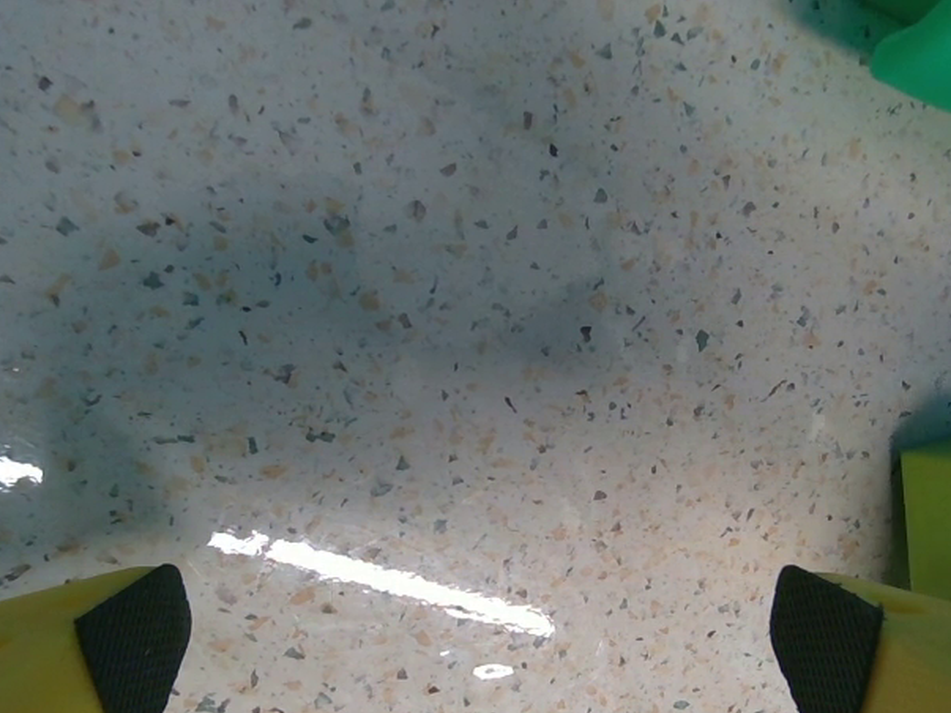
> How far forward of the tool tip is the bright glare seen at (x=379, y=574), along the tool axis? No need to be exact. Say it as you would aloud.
Twenty-two millimetres.
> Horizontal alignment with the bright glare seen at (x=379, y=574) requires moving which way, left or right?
Left.
